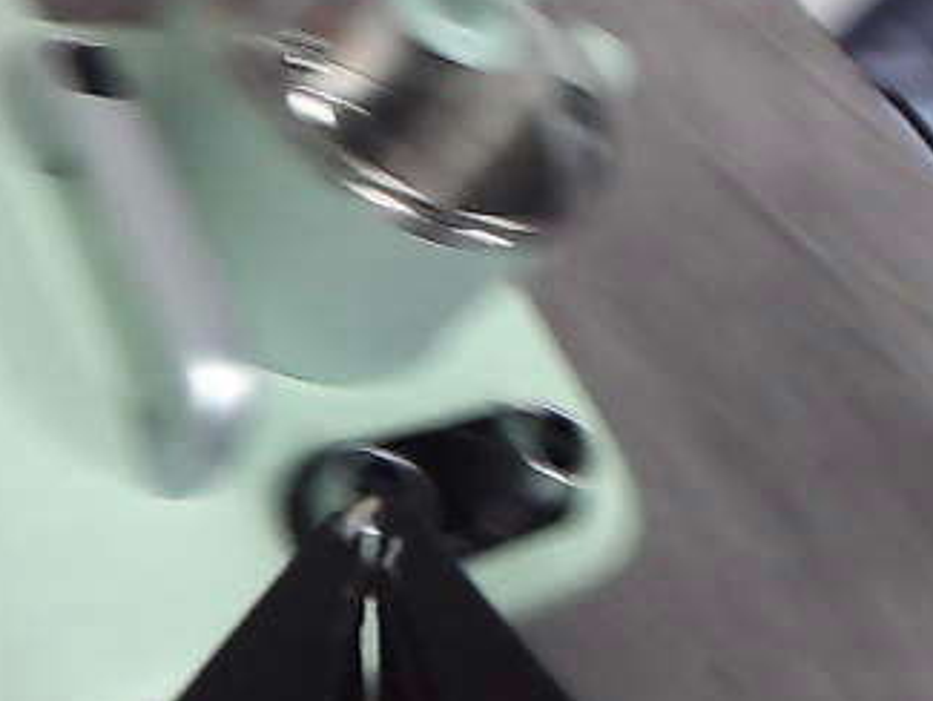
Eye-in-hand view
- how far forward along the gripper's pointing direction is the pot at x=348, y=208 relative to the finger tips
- I'd say 24.8cm.
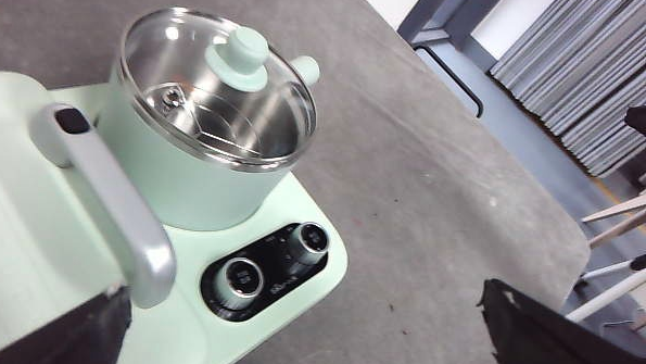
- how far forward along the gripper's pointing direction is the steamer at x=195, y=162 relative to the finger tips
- I'd say 20.3cm.
